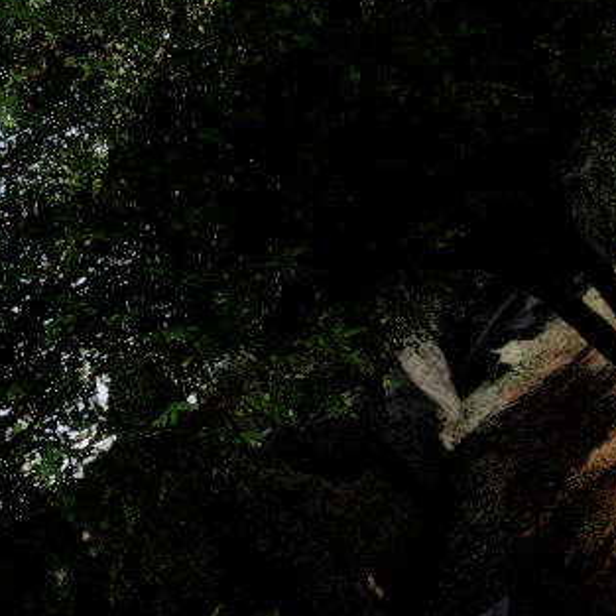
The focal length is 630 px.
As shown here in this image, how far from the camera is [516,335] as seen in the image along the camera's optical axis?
68.3 ft

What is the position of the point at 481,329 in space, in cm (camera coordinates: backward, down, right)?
(-2497, 96, 686)

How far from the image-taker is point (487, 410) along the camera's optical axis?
18.0 meters

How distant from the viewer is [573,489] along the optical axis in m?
10.3

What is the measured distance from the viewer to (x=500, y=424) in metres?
16.2

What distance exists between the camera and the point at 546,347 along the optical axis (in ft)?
60.7

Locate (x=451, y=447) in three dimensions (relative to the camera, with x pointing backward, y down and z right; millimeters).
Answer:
(-17568, 3991, 4045)

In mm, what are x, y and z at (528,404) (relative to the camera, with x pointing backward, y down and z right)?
(-15710, 2473, 5514)

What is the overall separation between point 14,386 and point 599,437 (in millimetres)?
12112

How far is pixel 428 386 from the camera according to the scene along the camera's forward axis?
20081mm

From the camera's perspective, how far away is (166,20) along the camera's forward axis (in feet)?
20.8

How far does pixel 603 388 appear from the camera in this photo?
1309cm

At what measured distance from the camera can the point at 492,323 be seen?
23.6 metres
